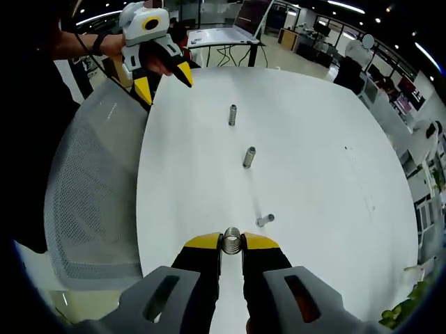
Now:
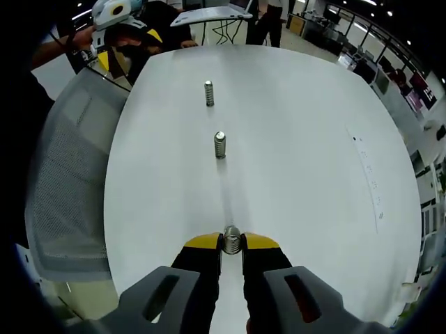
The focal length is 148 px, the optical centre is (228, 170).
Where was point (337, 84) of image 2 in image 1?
[331, 101]
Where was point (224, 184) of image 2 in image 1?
[250, 188]
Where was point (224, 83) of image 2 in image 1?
[239, 105]
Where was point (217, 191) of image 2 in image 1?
[246, 193]
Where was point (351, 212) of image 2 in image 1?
[348, 207]
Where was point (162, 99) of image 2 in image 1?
[186, 116]
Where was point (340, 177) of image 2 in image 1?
[337, 179]
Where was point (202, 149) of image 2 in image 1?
[230, 161]
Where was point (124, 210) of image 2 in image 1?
[159, 214]
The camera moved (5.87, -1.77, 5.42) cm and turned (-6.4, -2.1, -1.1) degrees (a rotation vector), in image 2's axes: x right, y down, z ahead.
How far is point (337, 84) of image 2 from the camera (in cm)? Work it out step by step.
In image 1: (331, 101)
Lens distortion: too large to triangulate
Depth ≈ 37.8 cm
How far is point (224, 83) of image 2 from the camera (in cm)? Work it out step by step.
In image 1: (239, 105)
Lens distortion: too large to triangulate
Depth ≈ 31.2 cm
